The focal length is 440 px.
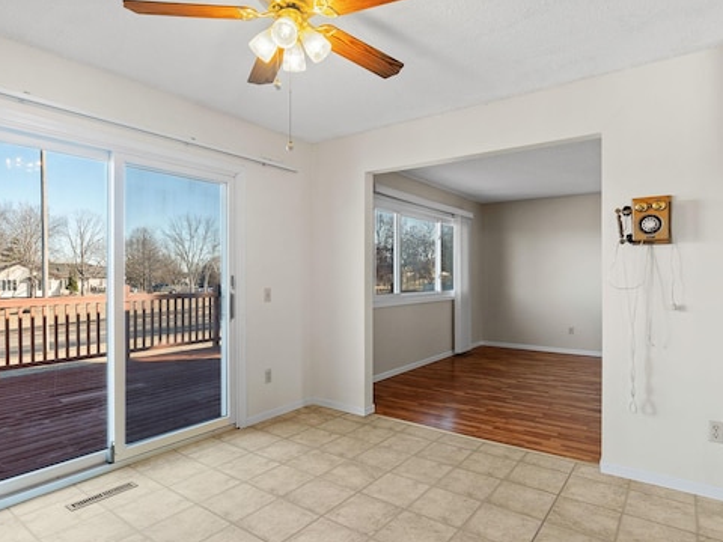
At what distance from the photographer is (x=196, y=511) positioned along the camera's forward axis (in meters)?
2.33

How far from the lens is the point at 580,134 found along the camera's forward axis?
2.82 metres

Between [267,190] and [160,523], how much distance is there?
2.50 m

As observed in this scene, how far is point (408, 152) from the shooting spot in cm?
362

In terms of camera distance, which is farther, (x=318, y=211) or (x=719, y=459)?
(x=318, y=211)

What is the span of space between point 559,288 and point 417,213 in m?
2.72

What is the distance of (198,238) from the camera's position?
3.37 meters

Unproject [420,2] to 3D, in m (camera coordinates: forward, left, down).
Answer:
(1.99, -0.27, -1.22)

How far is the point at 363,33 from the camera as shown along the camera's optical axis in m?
2.28

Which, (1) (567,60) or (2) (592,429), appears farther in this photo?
(2) (592,429)

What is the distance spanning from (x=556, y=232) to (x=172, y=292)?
571 cm

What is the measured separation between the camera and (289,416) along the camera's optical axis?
3854mm

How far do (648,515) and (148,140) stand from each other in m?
3.66

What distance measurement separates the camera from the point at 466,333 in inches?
266

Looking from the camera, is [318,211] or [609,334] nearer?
[609,334]

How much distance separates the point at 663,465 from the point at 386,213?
12.3 ft

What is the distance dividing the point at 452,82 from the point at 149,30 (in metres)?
1.77

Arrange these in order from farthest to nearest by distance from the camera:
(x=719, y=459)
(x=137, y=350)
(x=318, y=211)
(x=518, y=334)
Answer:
(x=518, y=334), (x=318, y=211), (x=137, y=350), (x=719, y=459)

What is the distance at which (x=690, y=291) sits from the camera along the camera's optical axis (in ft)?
8.06

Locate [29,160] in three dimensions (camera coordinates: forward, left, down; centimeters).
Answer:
(255, 190, -64)

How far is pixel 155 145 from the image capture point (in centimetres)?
301

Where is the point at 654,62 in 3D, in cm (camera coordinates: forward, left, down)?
(255, -171, -122)

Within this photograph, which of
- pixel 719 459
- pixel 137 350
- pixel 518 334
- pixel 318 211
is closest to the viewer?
pixel 719 459
